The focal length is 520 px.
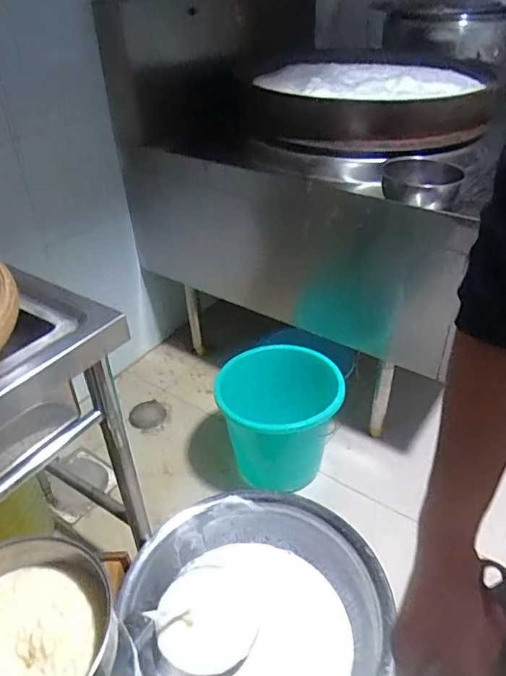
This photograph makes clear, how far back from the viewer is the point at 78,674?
0.602 metres

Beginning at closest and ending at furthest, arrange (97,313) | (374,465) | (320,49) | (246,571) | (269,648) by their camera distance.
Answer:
1. (97,313)
2. (269,648)
3. (246,571)
4. (374,465)
5. (320,49)

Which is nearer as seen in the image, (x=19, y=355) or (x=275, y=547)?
(x=19, y=355)

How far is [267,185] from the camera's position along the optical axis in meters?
1.440

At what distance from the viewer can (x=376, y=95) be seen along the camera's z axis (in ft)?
4.445

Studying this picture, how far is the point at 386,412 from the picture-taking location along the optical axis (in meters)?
1.537

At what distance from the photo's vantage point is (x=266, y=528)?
131.9 centimetres

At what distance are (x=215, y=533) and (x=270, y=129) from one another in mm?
1023

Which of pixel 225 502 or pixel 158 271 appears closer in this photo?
pixel 225 502

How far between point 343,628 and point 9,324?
0.985m

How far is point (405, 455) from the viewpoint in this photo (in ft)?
5.201

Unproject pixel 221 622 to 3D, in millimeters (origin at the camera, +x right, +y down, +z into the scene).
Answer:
(-69, 624, 1134)

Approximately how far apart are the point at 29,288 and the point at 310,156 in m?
0.812

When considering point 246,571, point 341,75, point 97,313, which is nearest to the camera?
point 97,313

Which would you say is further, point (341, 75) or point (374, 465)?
point (374, 465)

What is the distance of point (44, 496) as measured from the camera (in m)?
1.453

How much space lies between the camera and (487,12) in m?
1.649

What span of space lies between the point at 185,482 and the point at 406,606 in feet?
3.791

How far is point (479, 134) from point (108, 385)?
3.568 ft

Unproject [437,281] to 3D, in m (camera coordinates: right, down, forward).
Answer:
(0.491, -0.149, 1.375)

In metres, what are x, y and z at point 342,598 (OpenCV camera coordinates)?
(0.207, 0.602, 1.198)

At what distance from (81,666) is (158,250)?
126.9 centimetres

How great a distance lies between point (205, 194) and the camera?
57.77 inches
